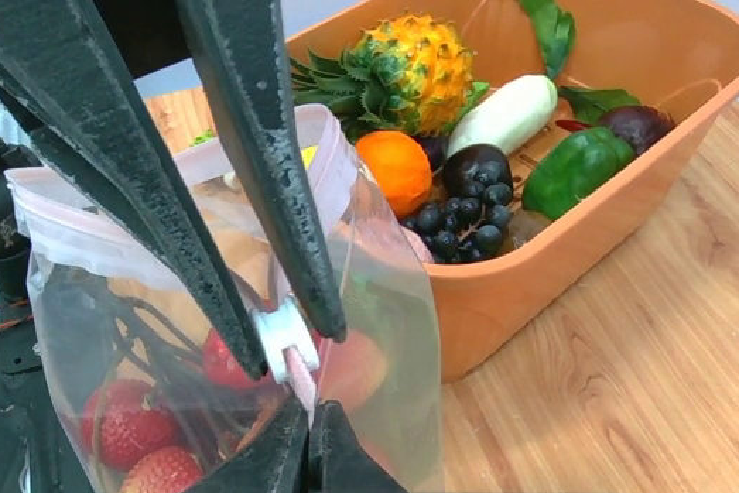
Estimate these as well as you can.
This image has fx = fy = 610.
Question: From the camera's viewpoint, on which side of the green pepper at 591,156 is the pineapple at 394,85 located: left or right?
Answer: Left

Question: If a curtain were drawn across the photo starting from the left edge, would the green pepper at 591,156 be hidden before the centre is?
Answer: No

